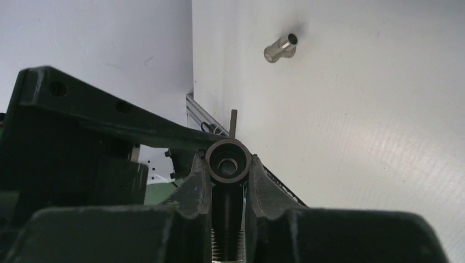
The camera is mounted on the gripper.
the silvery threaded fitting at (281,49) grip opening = 2.6 cm
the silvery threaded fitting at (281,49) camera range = 32.0 cm
